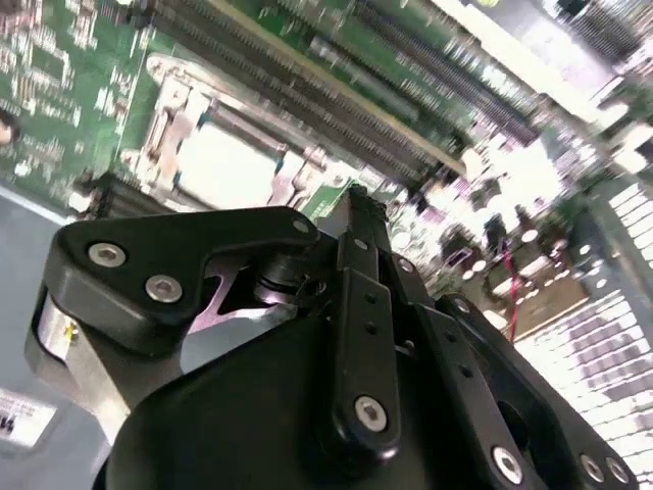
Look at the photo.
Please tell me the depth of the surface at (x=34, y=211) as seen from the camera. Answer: From where the picture was taken, the surface at (x=34, y=211) is about 9.2 inches away.
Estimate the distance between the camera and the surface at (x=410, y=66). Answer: The surface at (x=410, y=66) sits 6.2 inches from the camera.
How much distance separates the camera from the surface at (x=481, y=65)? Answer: The surface at (x=481, y=65) appears at a camera distance of 6.1 inches.
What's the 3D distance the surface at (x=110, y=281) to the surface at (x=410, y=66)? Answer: A string stretched from the surface at (x=110, y=281) to the surface at (x=410, y=66) would measure 5.4 inches.
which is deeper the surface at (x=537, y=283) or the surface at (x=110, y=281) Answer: Of the surface at (x=537, y=283) and the surface at (x=110, y=281), the one sitting further away is the surface at (x=537, y=283).
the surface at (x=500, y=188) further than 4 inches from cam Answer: yes
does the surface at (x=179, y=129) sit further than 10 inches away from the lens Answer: no
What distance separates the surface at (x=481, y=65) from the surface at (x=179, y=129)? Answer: From the surface at (x=481, y=65) to the surface at (x=179, y=129) it is 5.2 inches.
